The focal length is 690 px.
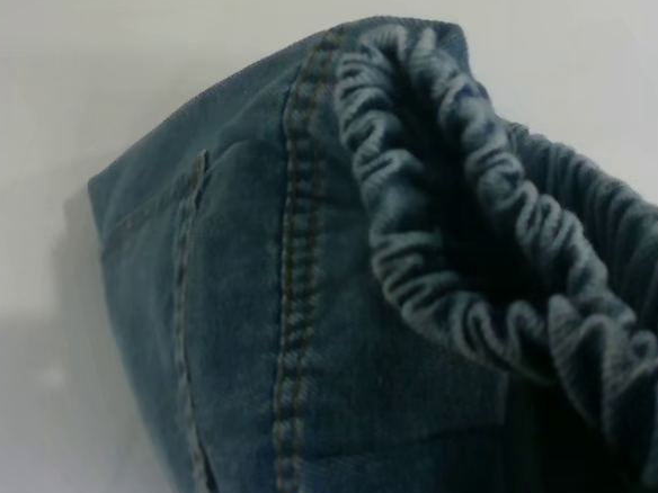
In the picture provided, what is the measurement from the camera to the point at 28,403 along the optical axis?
348mm

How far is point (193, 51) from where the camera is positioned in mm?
435

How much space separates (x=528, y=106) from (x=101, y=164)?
33.2 centimetres

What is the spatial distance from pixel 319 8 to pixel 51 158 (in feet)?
0.693

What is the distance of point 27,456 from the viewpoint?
1.123ft

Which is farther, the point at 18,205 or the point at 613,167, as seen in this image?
the point at 613,167

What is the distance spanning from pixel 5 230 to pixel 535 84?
40.5 centimetres

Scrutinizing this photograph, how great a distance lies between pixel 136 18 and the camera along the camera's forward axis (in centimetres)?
42.4

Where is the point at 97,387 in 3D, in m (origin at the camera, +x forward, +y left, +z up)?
(0.363, 0.120, -0.074)

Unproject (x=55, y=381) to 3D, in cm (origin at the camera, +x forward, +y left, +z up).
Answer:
(35.6, 13.9, -6.9)

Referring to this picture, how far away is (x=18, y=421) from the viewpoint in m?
0.345

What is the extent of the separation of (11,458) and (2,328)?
6.4 centimetres

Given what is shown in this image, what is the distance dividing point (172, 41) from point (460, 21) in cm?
22.9

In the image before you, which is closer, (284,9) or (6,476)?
(6,476)

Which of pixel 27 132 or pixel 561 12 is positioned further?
pixel 561 12

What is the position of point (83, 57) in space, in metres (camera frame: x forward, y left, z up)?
(0.404, 0.141, 0.109)

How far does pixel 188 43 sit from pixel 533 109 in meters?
0.275

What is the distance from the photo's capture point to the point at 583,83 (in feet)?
1.909

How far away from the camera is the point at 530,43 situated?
22.25 inches

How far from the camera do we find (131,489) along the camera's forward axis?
1.172 ft

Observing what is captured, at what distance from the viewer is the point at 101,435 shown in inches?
14.11
